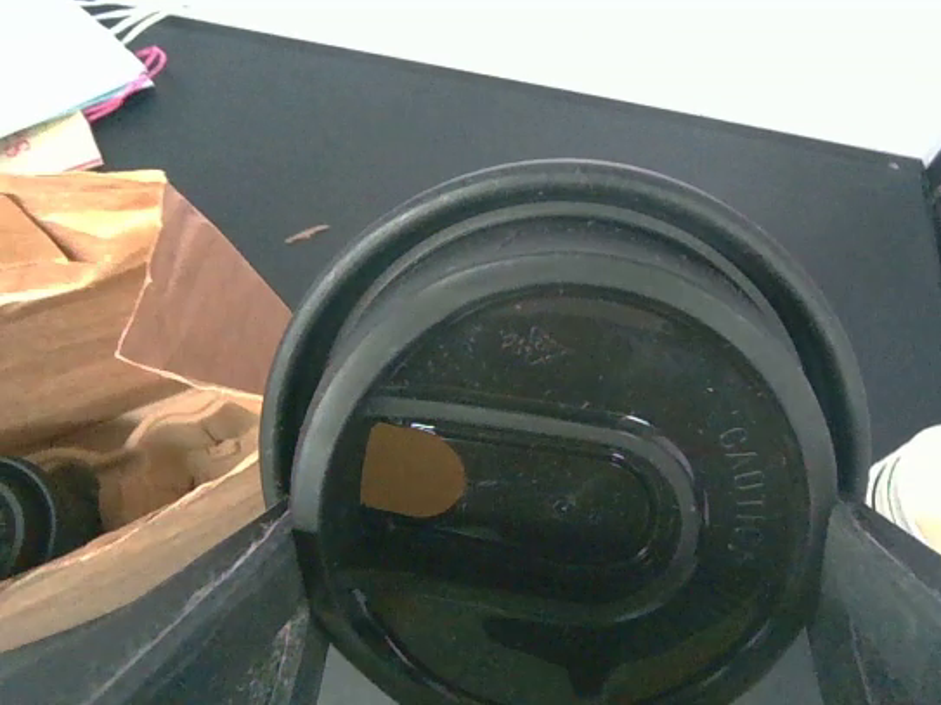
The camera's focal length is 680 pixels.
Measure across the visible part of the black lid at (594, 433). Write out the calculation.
Actual span ≈ 8.6 cm
Endpoints: (264, 433), (862, 433)
Apparent span = 862 - 264 = 598 px
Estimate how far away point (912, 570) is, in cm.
7.1
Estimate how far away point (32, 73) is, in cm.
64.8
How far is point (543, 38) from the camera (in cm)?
70.9
